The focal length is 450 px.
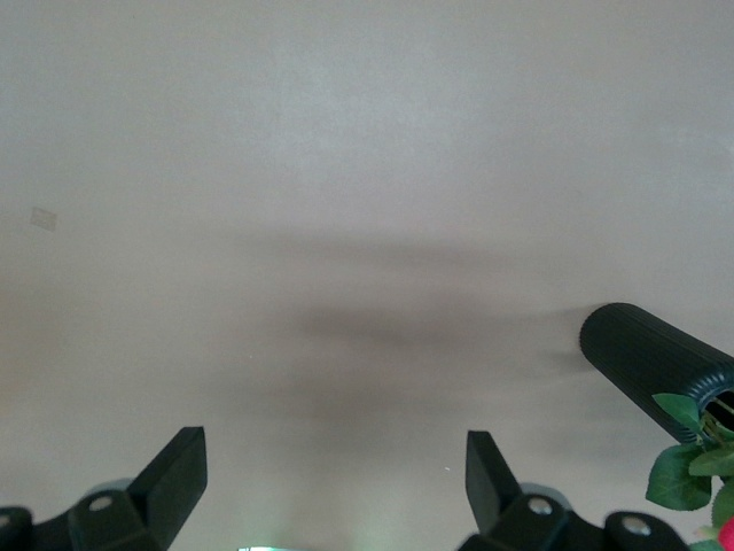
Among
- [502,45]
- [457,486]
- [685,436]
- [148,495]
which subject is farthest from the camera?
[457,486]

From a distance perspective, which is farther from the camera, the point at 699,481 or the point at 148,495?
the point at 699,481

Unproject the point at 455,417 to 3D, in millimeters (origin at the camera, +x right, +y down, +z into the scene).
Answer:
(119, 194, 616)

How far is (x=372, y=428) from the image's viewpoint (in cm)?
61.7

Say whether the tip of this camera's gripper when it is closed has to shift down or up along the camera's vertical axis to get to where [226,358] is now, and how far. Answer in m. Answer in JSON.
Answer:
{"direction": "down", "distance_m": 0.048}

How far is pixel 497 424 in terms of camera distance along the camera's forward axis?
24.40 inches

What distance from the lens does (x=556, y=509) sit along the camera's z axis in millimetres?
101

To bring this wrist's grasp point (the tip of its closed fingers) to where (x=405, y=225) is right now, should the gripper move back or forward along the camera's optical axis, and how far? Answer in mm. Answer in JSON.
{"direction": "forward", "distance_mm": 385}

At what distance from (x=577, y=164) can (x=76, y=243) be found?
24.54 inches

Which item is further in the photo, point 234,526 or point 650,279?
point 234,526

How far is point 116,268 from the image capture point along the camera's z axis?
0.55 m

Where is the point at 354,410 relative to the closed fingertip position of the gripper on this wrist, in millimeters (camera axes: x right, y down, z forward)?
(-10, 123, 446)

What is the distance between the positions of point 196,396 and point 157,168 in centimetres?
30.1

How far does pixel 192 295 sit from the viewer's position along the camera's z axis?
1.853 ft

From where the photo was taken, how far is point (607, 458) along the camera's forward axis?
0.64 metres

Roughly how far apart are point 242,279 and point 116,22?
31.8cm

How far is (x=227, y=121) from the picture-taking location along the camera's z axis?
51.5 cm

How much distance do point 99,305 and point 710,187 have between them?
78.5 centimetres

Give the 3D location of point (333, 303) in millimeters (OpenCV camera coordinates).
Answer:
(-47, 34, 572)

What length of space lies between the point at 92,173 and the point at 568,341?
0.64 metres

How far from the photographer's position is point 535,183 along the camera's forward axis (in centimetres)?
54.0

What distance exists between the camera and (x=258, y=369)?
0.59 meters

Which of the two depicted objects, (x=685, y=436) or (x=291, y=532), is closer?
(x=685, y=436)

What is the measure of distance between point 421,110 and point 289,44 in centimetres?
16.6

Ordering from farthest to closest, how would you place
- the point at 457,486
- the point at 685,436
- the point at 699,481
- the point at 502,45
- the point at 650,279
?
the point at 457,486 > the point at 650,279 > the point at 502,45 > the point at 685,436 > the point at 699,481

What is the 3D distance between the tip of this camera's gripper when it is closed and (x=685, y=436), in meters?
0.40

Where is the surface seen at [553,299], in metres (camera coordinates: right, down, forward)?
(0.239, 0.028, 0.577)
